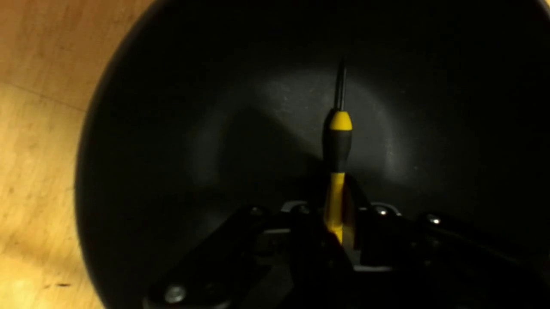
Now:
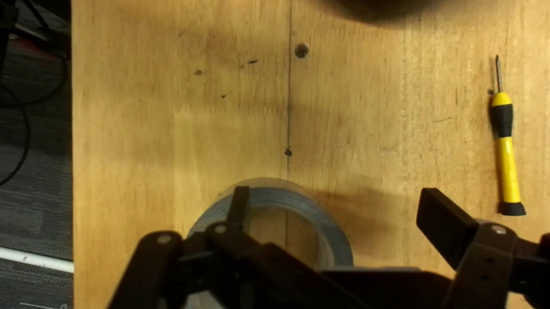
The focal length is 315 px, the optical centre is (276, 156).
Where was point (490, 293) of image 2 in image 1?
on the gripper
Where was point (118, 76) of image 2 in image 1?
out of view
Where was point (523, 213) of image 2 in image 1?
out of view
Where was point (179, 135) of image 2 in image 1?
out of view
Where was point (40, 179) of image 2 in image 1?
out of view
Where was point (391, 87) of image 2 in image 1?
out of view
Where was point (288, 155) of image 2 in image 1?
out of view
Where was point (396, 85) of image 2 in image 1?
out of view
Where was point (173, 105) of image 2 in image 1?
out of view
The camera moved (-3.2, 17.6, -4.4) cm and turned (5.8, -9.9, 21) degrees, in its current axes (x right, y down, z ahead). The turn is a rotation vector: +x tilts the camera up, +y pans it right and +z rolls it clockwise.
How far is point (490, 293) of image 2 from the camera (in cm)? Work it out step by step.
Same point in image 1: it moves with the camera, so can't triangulate
Estimated depth ~ 7.7 cm
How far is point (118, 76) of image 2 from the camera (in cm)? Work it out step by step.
Same point in image 1: out of view, so can't triangulate
Estimated depth ~ 20.8 cm
